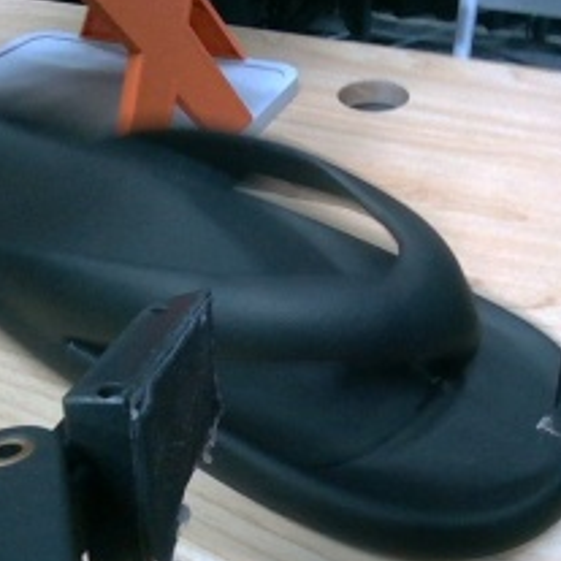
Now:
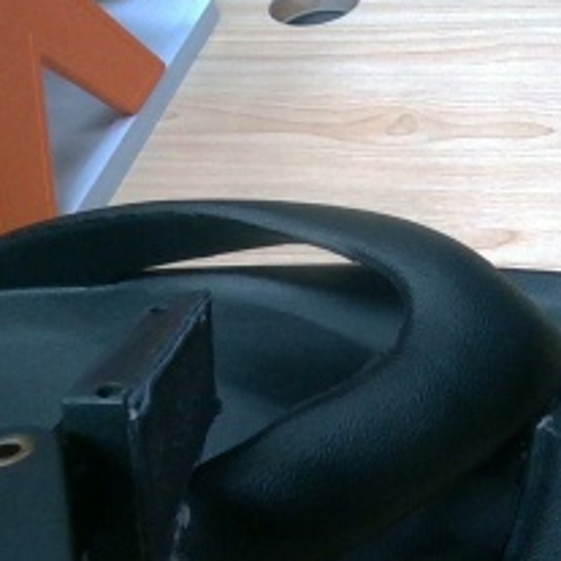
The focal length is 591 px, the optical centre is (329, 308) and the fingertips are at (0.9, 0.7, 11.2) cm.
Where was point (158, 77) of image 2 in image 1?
[246, 125]
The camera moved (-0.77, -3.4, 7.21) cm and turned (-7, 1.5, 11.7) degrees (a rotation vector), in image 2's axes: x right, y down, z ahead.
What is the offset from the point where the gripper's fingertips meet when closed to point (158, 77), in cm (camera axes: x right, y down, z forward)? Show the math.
In image 1: (246, 125)
Lens distortion: small
Corrected for the turn = (246, 125) rotated by (7, -1.5, -11.7) degrees = (181, 66)
Shift in x = 181 − 158 = 23 px
Pixels from centre = 181 − 329 = -148 px
Depth = (focal length × move right − pixels from centre × move ahead) ÷ shift = (591 × (-0.77) − (-148) × 7.21) ÷ 23 = (-455.07 − (-1067.08)) ÷ 23 = 612.01 ÷ 23 = 26.6 cm
Right of the camera = (x − centre x) × depth ÷ focal length = (158 − 329) × 26.6 ÷ 591 = -7.7 cm
Down from the camera = (y − centre y) × depth ÷ focal length = (77 − 308) × 26.6 ÷ 591 = -10.4 cm
From the fingertips = (right, down, depth) − fingertips = (-7.7, -10.4, 26.6) − (0.9, 0.7, 11.2) = (-8.6, -11.1, 15.4) cm
Between the fingers? no
